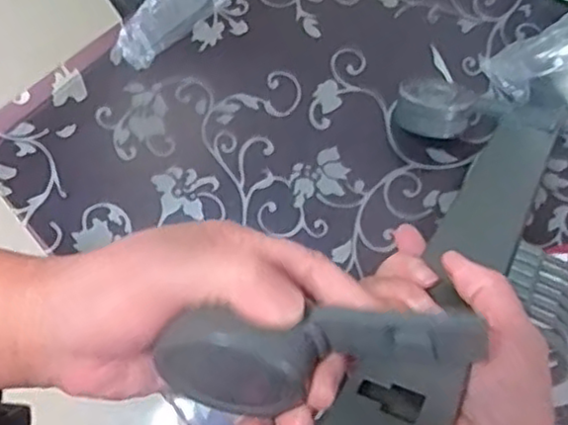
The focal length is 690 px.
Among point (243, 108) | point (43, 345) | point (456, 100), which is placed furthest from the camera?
point (243, 108)

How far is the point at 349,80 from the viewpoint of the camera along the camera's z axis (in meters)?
0.574

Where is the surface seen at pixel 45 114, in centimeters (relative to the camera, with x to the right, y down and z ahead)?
(-20.0, -8.2, 56.9)

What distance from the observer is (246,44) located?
1.920 ft

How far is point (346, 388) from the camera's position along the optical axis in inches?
10.02

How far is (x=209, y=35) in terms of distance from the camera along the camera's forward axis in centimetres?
58.6

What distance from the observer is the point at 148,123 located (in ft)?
1.864

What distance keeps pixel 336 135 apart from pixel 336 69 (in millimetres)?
60

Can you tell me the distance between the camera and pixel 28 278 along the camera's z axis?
0.252 meters

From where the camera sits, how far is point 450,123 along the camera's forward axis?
51.4 cm

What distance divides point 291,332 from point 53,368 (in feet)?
0.298

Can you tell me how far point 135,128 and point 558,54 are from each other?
33.7 cm

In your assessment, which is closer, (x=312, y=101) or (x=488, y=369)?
(x=488, y=369)

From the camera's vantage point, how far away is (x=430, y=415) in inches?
9.79

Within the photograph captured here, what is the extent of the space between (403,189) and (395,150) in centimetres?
3.2

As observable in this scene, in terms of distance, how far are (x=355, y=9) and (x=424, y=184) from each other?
0.553 ft

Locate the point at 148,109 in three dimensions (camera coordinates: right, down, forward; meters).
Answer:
(-0.113, -0.087, 0.571)

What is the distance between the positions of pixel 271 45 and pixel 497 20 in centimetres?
19.6

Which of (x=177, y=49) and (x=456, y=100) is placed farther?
(x=177, y=49)

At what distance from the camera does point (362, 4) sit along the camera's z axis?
0.594 metres

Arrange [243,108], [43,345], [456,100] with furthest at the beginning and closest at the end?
[243,108] → [456,100] → [43,345]

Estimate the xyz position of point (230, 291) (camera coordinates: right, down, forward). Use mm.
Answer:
(-18, 26, 228)
